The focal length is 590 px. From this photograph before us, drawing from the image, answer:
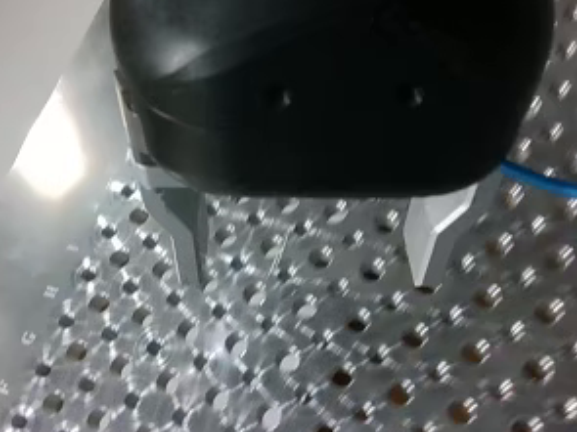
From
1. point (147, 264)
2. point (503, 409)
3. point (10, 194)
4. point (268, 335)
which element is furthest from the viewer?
point (10, 194)

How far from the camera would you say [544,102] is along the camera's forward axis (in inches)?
9.40

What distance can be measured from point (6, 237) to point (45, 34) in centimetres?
110.1

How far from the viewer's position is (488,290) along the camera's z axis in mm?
212

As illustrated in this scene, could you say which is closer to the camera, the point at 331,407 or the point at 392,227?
the point at 331,407

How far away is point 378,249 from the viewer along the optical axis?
224 millimetres

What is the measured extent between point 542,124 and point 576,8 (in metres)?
0.059

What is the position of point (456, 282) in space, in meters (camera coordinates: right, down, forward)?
(0.060, 0.024, 0.214)

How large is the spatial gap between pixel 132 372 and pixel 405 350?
0.332ft

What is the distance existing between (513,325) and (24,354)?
18.4cm

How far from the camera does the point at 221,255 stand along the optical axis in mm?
235

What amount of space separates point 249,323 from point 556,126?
0.457 ft

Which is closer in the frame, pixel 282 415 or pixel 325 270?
pixel 282 415

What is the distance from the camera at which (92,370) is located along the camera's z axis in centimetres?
22.3

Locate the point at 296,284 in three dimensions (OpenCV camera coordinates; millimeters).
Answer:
(3, 26, 224)

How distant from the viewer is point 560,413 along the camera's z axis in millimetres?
191

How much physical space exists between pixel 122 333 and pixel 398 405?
0.107 meters

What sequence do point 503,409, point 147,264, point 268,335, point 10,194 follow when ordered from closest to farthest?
point 503,409, point 268,335, point 147,264, point 10,194

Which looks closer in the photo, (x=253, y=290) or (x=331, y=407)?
(x=331, y=407)

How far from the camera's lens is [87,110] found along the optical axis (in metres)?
0.280

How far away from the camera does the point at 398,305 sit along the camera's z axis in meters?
0.214

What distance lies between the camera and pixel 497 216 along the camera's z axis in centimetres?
22.2

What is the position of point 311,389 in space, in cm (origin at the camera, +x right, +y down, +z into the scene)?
(0.8, 6.1, 20.6)
